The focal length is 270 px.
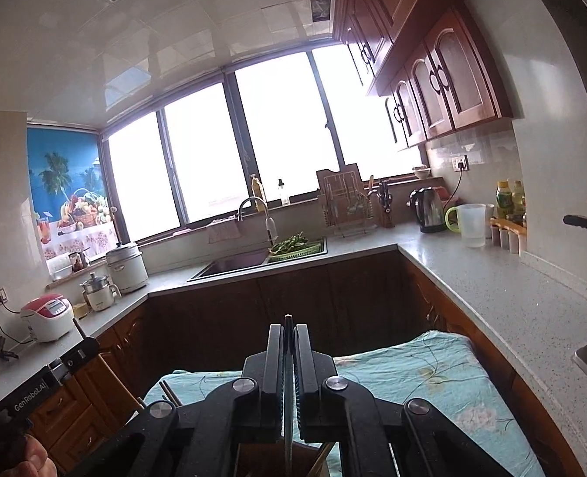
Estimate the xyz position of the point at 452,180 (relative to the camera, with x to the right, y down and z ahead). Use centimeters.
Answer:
(100.2, -38.7, 146.3)

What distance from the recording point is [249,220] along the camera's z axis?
1.795 metres

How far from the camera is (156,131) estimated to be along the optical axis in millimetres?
1933

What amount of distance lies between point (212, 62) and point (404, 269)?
1924 mm

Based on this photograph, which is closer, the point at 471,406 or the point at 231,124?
the point at 471,406

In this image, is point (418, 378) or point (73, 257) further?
point (73, 257)

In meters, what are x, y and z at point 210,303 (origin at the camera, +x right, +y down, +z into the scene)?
(-0.441, 0.343, 1.354)

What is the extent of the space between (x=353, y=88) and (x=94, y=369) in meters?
2.337

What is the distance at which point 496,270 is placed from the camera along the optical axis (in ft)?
2.123

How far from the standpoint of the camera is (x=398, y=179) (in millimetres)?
1795

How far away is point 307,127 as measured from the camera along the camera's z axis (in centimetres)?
184.4

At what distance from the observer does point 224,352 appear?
1411 mm

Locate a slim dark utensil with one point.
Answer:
(289, 443)

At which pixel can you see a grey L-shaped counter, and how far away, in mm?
(497, 294), 526 mm

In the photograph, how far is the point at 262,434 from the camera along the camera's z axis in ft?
0.193

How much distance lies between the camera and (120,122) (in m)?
1.906

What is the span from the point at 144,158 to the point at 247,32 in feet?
4.356

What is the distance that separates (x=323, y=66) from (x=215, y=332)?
1980 mm
